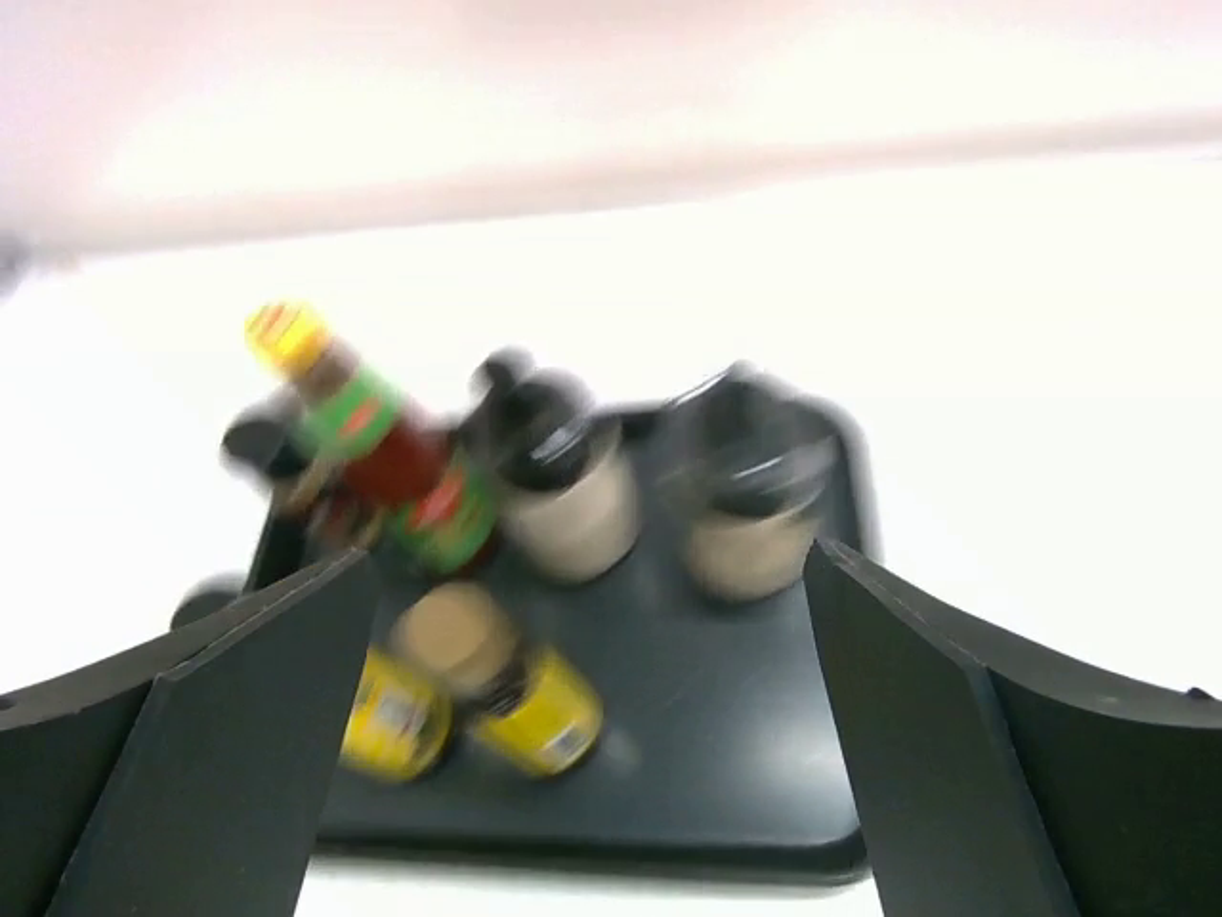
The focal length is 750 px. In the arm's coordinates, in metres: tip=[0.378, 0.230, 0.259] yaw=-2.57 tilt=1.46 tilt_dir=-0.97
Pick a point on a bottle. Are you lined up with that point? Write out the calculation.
Bottle: at (401, 467)
Going straight down, the gripper lands at: (711, 788)
Gap right in the image ≈ -0.118 m
Gap up in the image ≈ 0.120 m
Image right, in the arm's axes = (cos(yaw), sin(yaw)) = (cos(-2.57), sin(-2.57)) = (-0.841, -0.541)
Image up, in the arm's axes = (-sin(yaw), cos(yaw)) = (0.541, -0.841)
Move = gap right * image right + gap up * image up = -0.118 * (-0.841, -0.541) + 0.120 * (0.541, -0.841) = (0.164, -0.037) m
Goal = tip + move = (0.378, 0.230) + (0.164, -0.037) = (0.542, 0.193) m
Distance to move = sqrt(0.164^2 + (-0.037)^2) = 0.168 m
Lined up (within 0.02 m)? 0.168 >= 0.02, so no
